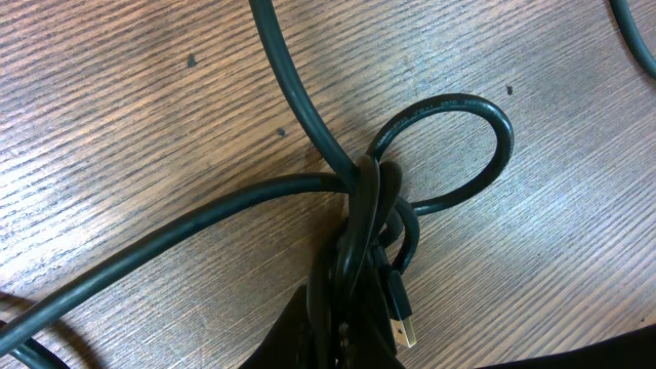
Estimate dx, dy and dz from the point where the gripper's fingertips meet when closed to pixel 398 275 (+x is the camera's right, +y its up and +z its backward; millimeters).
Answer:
(26, 2, -24)

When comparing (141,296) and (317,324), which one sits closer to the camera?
(317,324)

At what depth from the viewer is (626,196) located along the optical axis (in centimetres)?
20.0

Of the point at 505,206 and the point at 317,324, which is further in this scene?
the point at 505,206

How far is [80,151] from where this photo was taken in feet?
0.333

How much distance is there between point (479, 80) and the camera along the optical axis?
0.488 feet

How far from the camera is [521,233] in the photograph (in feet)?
0.570

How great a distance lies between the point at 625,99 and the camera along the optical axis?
0.186m

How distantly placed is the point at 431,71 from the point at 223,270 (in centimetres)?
11.5

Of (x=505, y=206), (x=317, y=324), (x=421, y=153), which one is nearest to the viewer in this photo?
(x=317, y=324)

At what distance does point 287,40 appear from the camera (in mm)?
118

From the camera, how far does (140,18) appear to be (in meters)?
0.101

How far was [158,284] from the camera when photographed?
0.379 ft

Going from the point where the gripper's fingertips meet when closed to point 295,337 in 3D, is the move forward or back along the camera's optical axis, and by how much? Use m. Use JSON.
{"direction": "back", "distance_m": 0.031}

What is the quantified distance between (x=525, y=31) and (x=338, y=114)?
10.2 cm

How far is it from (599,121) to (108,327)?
249 millimetres

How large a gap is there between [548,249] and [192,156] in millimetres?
189

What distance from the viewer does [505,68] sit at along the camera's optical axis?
153mm

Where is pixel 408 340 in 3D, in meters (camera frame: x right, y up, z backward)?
(0.029, -0.057, -0.121)

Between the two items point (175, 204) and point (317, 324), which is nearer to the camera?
point (317, 324)

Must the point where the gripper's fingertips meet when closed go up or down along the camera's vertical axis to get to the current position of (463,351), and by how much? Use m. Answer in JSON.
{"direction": "down", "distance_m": 0.053}

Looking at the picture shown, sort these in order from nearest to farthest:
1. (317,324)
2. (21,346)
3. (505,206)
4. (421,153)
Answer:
1. (317,324)
2. (21,346)
3. (421,153)
4. (505,206)

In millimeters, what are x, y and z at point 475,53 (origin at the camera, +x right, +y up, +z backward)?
(65, 58, -146)

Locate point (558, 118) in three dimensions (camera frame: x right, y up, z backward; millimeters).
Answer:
(118, 35, -170)

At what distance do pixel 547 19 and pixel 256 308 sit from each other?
18.6 cm

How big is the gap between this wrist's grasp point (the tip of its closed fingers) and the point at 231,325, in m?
0.052

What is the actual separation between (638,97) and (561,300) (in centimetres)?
12.5
